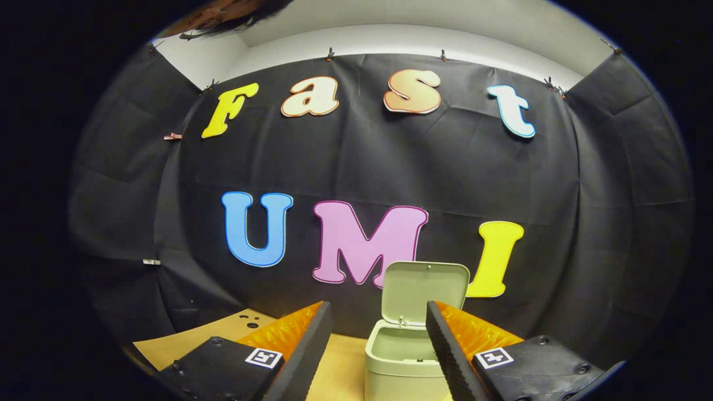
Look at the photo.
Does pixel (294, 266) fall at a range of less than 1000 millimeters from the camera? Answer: yes
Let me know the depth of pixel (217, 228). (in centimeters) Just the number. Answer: 72
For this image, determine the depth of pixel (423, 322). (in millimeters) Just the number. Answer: 406
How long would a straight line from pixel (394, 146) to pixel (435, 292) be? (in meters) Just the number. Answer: 0.48
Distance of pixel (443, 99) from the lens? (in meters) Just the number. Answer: 0.62
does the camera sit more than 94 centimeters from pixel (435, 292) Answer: no
